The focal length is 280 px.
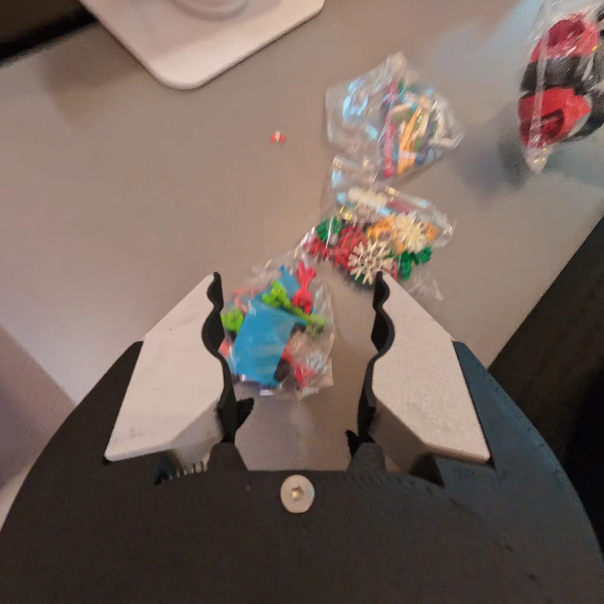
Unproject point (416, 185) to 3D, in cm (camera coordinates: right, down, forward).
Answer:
(12.3, -12.6, 30.0)

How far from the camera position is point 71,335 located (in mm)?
209

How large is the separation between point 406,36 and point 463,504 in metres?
0.469

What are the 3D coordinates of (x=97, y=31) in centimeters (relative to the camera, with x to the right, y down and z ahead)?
(-19.2, -25.4, 25.7)

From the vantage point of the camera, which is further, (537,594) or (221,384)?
(221,384)

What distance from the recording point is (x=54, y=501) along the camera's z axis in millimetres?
51

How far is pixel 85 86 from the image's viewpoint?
0.245 metres

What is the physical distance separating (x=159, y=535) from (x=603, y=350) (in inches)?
16.04

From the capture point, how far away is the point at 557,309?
0.288 m

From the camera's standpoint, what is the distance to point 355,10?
0.328 m

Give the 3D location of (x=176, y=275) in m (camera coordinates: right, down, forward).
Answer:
(-0.107, -0.023, 0.232)

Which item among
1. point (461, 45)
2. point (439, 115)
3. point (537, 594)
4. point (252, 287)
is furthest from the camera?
point (461, 45)

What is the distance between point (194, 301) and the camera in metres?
0.108

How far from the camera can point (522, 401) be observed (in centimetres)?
25.5

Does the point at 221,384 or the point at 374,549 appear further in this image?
the point at 221,384

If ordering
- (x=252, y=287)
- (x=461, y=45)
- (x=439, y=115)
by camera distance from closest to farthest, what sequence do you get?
(x=252, y=287) < (x=439, y=115) < (x=461, y=45)

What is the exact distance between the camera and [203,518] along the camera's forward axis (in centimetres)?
4.6

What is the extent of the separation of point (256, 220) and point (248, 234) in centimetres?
1.5

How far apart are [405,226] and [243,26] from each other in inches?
10.64

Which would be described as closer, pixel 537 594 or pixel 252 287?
pixel 537 594

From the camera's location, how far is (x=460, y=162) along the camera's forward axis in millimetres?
318

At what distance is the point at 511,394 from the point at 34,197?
0.443 m

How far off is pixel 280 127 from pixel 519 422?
30.5cm
